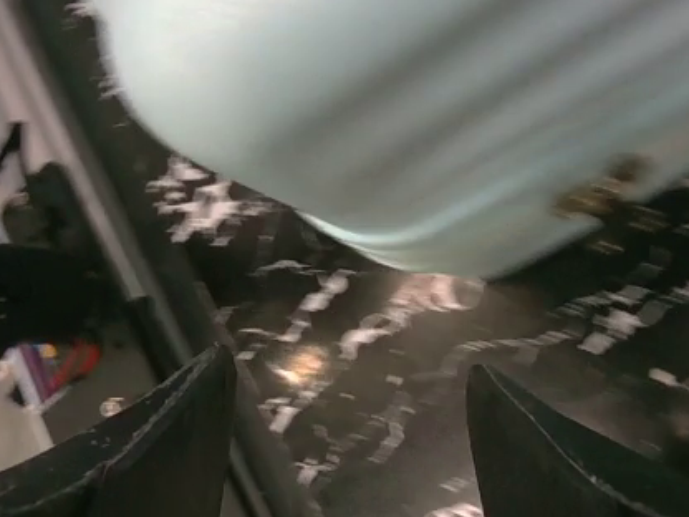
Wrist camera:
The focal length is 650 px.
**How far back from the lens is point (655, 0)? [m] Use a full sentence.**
Point (655, 0) is at a depth of 0.138 m.

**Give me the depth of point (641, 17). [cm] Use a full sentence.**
Point (641, 17) is at a depth of 14.2 cm.

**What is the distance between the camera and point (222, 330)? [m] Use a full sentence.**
The z-distance from the camera to point (222, 330) is 0.403 m.

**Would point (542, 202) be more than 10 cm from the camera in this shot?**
yes

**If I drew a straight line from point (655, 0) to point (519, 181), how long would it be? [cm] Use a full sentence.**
The Euclidean distance from point (655, 0) to point (519, 181) measures 5.9 cm.

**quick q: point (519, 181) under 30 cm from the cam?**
yes

